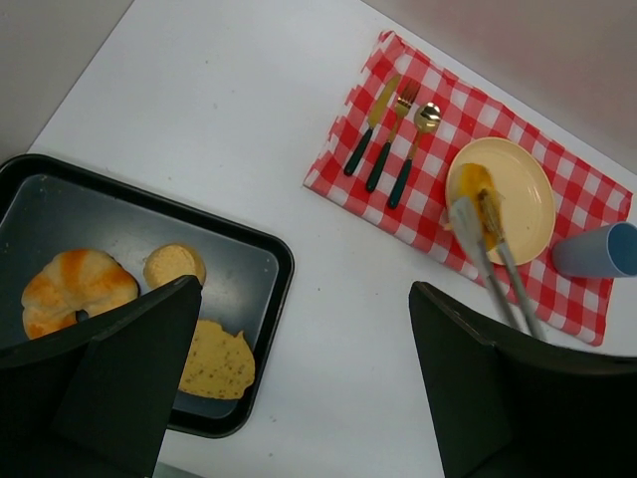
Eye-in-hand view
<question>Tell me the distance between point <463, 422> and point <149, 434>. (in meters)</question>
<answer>Just about 0.084 m.</answer>
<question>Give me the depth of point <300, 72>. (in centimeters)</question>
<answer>About 55.6 cm from the camera.</answer>
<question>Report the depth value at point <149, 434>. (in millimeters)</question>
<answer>About 106 mm from the camera.</answer>
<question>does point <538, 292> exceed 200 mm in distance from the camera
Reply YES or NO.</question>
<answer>YES</answer>
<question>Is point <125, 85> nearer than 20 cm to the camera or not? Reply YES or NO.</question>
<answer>NO</answer>
